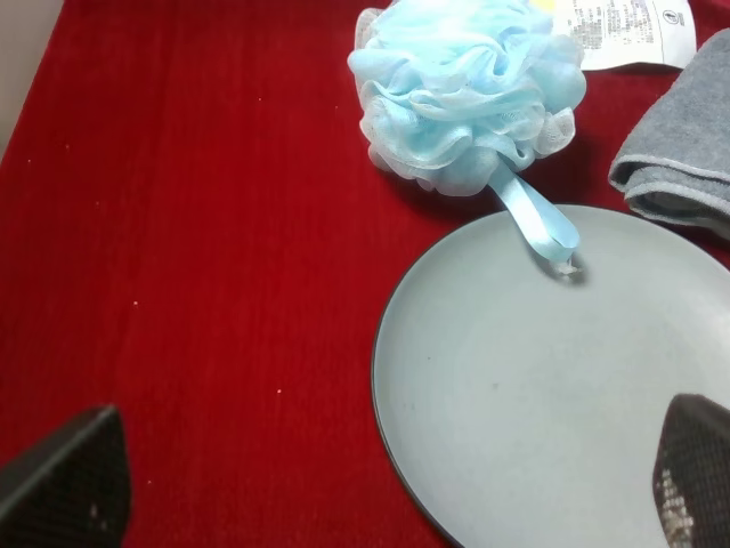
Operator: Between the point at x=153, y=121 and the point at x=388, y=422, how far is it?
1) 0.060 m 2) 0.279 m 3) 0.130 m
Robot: 2
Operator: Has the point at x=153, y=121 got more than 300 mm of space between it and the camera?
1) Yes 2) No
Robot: 1
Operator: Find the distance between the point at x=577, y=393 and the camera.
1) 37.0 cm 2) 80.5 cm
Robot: 1
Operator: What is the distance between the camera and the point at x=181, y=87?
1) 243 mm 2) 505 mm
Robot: 2
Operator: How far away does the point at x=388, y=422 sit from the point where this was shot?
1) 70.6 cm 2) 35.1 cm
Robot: 2
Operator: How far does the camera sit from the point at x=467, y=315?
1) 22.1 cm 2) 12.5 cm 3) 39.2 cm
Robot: 3
